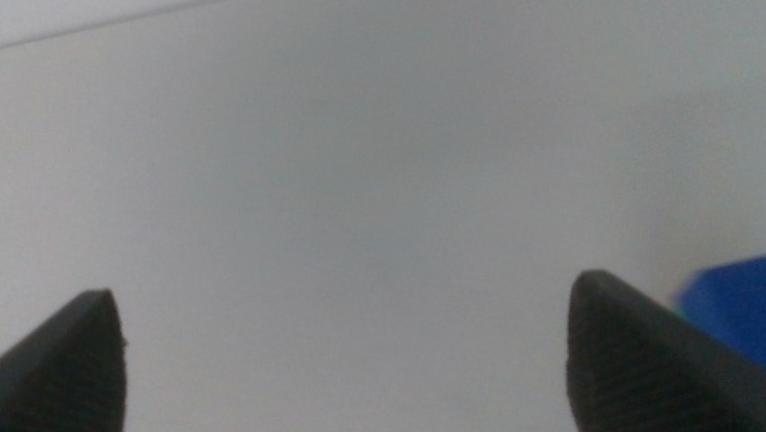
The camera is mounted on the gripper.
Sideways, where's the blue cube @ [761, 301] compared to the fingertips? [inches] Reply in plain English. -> The side-to-side move that centers the gripper on the blue cube @ [761, 301] is 7.3 in to the right.
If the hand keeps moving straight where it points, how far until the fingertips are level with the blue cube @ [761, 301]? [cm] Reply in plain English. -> The approach depth from the fingertips to the blue cube @ [761, 301] is about 18.0 cm.
